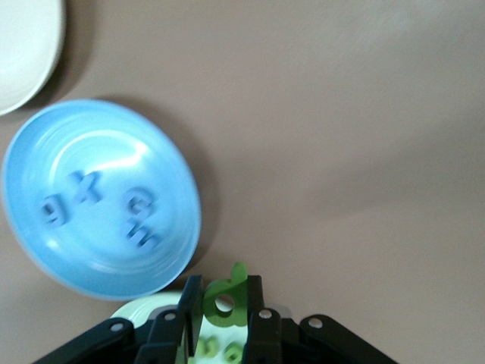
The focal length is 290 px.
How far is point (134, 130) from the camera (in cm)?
26.4
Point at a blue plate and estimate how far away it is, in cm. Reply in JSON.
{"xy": [101, 202], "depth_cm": 29.6}
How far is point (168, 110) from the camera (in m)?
0.267
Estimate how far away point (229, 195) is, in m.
0.282
